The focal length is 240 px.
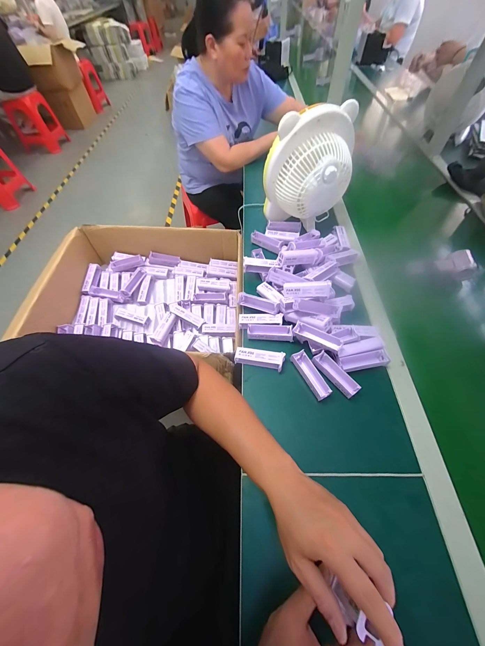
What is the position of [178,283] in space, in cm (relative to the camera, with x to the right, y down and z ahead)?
(-20.8, -12.9, 78.6)

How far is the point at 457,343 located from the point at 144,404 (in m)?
1.472

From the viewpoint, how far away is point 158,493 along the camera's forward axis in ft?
1.521

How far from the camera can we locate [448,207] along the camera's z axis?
1.083 meters

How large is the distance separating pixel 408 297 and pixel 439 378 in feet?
1.460

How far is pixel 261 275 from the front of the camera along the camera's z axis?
24.41 inches

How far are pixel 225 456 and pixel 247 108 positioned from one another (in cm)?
124.0

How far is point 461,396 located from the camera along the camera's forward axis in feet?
3.559

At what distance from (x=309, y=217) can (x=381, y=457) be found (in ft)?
1.979

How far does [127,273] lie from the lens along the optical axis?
0.817 metres

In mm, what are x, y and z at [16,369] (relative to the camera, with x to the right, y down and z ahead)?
(-175, 36, 189)

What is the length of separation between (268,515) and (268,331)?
0.325 meters

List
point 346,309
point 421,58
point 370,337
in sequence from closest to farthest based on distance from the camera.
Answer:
1. point 370,337
2. point 346,309
3. point 421,58

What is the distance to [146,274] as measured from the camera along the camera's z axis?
794 millimetres

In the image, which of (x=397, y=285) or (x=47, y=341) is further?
(x=397, y=285)

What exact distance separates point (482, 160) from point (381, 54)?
1.460m

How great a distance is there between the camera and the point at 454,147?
3.298 feet

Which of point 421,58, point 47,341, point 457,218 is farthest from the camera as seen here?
point 421,58

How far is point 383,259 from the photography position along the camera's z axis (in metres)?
1.348

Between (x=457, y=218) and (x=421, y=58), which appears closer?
(x=457, y=218)

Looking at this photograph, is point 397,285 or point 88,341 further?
point 397,285

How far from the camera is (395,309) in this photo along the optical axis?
1.430 meters

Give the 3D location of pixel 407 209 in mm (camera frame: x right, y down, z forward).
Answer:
(819, -564, 1212)
